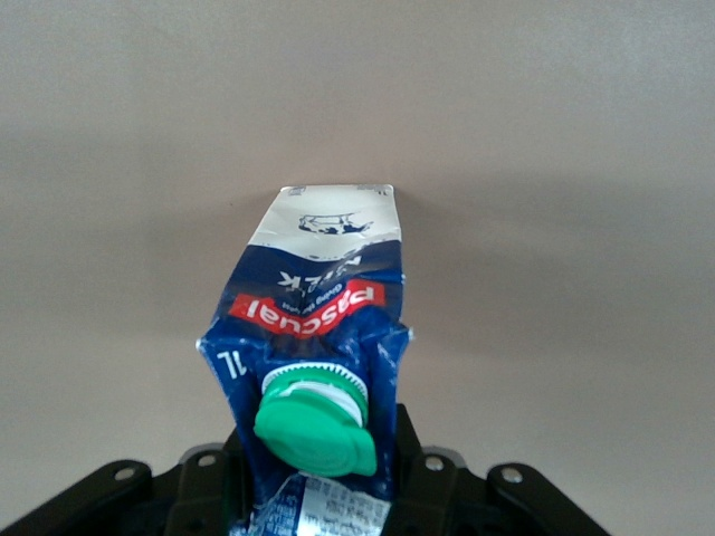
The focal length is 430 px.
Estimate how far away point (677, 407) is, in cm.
35.7
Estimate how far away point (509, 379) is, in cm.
34.5
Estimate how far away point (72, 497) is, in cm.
10.1
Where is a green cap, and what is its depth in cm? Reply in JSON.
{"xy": [311, 419], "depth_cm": 11.0}
